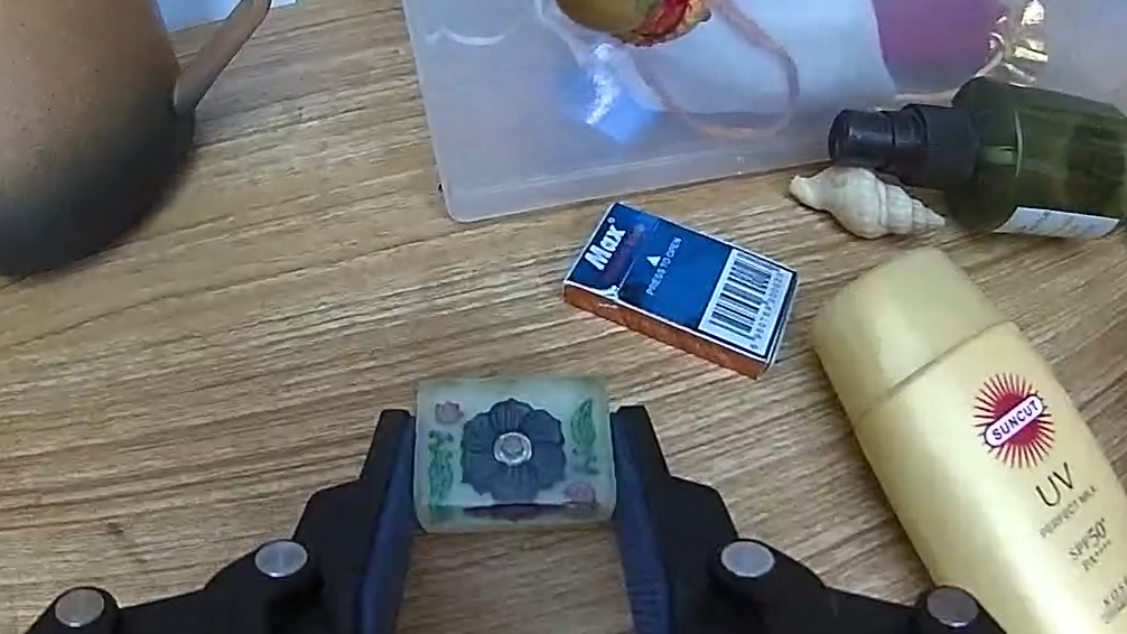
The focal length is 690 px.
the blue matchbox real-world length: 4.7 centimetres
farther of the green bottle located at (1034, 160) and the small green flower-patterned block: the green bottle
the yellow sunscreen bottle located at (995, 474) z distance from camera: 9.5 centimetres
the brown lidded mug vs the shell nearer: the brown lidded mug
